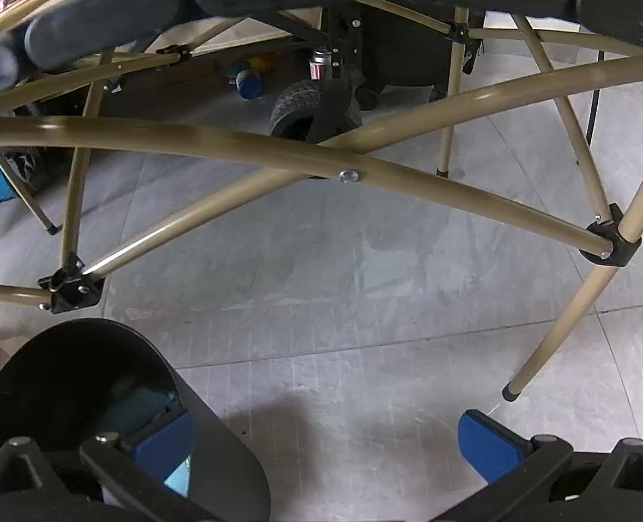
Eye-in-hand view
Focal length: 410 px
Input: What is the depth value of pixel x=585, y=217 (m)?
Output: 0.669
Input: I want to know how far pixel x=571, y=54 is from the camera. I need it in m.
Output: 1.118
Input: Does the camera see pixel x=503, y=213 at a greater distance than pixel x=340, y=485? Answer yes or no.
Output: no
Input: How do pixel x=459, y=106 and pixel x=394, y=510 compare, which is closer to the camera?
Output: pixel x=459, y=106
